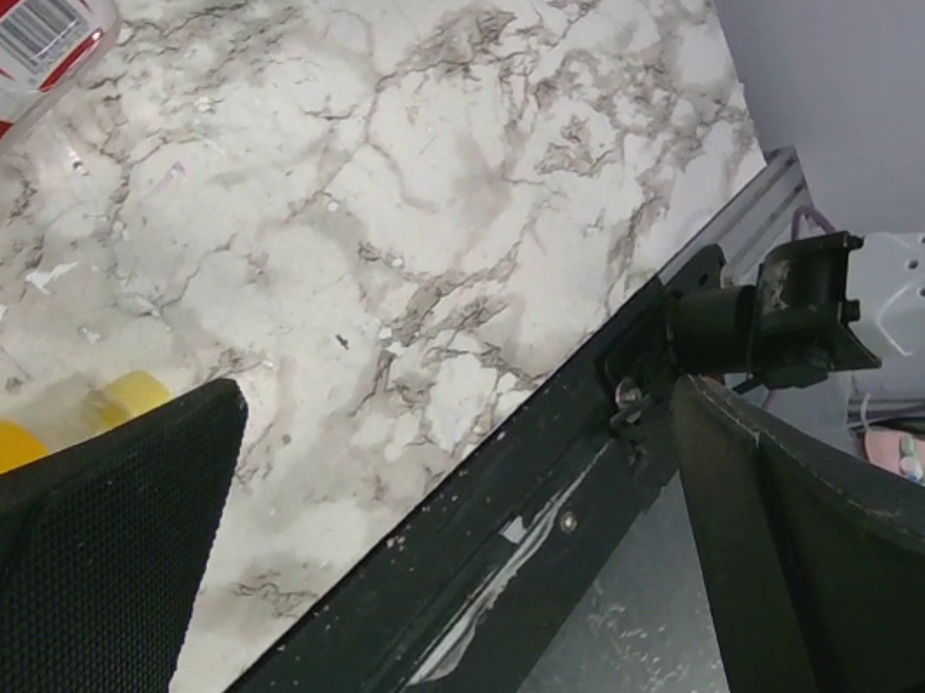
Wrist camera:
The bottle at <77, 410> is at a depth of 26.7 centimeters.
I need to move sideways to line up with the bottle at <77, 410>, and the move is 14.0 centimeters left.
